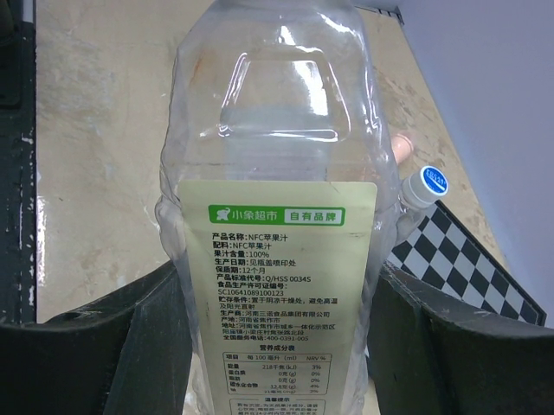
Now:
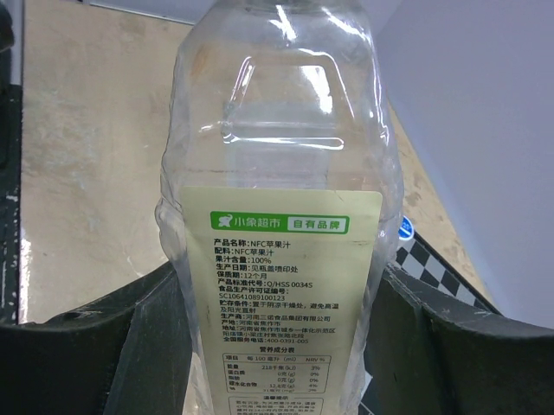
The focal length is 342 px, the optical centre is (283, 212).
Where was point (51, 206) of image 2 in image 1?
[67, 150]
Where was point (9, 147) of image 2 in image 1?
[22, 87]
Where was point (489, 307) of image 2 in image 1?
[508, 279]
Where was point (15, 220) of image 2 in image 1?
[30, 163]
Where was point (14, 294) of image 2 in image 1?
[31, 237]
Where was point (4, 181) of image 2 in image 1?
[19, 123]
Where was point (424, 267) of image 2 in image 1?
[445, 235]
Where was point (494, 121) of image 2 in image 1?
[532, 84]
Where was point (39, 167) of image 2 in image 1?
[54, 110]
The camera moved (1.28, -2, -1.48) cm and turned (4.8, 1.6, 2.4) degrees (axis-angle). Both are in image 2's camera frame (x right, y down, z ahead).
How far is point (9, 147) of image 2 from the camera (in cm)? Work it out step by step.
Match in image 1: (22, 87)
Lens distortion: small
With the camera's turn undone = (22, 87) rotated by (-4.8, -1.6, -2.4) degrees = (9, 127)
Parallax in y = 127 - 147 = -20 px
Pixels from centre = 127 - 212 = -85 px
Depth = (focal length * move down - pixels from centre * move ahead) / parallax = (342 * (-2) - (-85) * (-1.48)) / (-20) = (-684 - 125.8) / (-20) = -809.8 / (-20) = 40.5 cm
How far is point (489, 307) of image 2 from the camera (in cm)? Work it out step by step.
Match in image 1: (508, 279)
Lens distortion: small
With the camera's turn undone = (508, 279) rotated by (-4.8, -1.6, -2.4) degrees = (502, 298)
Parallax in x = 502 - 489 = 13 px
Pixels from centre = 502 - 283 = 219 px
Depth = (focal length * move right - pixels from centre * move ahead) / parallax = (342 * 1.28 - 219 * (-1.48)) / 13 = (437.76 - (-324.12)) / 13 = 761.88 / 13 = 58.6 cm
